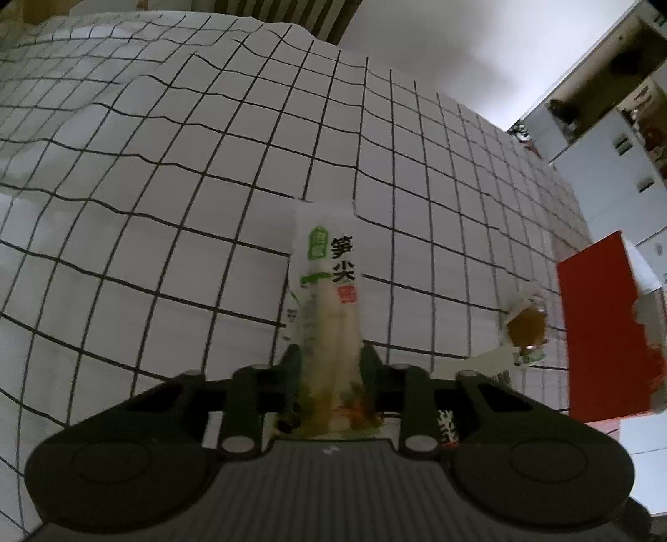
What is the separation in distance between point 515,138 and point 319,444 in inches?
111.93

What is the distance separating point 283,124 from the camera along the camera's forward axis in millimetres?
249

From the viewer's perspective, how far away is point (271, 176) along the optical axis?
224 mm

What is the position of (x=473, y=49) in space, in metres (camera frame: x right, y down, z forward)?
(0.486, -0.771, 0.757)

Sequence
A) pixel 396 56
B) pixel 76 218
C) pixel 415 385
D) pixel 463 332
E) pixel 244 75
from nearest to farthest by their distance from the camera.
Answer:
pixel 415 385
pixel 76 218
pixel 463 332
pixel 244 75
pixel 396 56

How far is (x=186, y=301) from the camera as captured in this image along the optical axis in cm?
17.1

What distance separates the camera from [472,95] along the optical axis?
3.072 ft

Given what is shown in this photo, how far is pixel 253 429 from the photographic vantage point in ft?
0.212

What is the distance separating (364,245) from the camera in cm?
22.9

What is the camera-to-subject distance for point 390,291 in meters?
0.222

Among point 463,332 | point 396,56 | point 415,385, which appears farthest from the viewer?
point 396,56

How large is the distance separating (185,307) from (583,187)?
252.2 centimetres

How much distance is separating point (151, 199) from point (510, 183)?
0.411m

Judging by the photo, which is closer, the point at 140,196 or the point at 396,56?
the point at 140,196

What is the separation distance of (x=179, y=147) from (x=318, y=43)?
10.43 inches

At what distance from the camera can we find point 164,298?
166 mm

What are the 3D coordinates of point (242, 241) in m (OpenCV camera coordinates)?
(-0.056, -0.024, 0.197)

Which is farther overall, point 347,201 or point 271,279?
point 347,201

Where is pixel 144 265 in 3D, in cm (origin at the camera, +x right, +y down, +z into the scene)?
(-11.3, -0.8, 16.8)

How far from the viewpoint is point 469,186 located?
312 millimetres

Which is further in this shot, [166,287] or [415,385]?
[166,287]

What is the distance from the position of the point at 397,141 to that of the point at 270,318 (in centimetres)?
22.3

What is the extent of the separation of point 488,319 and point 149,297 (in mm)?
262
